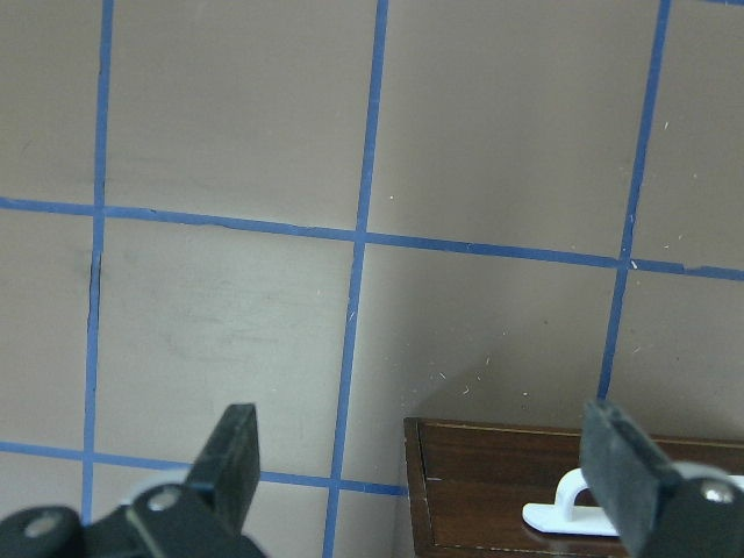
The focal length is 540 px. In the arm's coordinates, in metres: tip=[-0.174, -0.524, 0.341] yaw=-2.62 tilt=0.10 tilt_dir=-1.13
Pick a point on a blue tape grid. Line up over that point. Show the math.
Blue tape grid: pixel (101, 212)
Where the gripper would land: (399, 281)
Gap right in the picture ≈ -0.270 m
Gap up in the picture ≈ 0.068 m
Picture right, in the arm's axes = (cos(yaw), sin(yaw)) = (cos(-2.62), sin(-2.62)) = (-0.867, -0.498)
Picture up, in the arm's axes = (-sin(yaw), cos(yaw)) = (0.498, -0.867)
Move = gap right · picture right + gap up · picture up = -0.270 · (-0.867, -0.498) + 0.068 · (0.498, -0.867) = (0.268, 0.076) m
New position = tip + move = (-0.174, -0.524) + (0.268, 0.076) = (0.094, -0.448) m
Distance to move = √(0.268² + 0.076²) = 0.279 m
Lined up to begin with (within 0.02 m)? 0.279 ≥ 0.02, so no
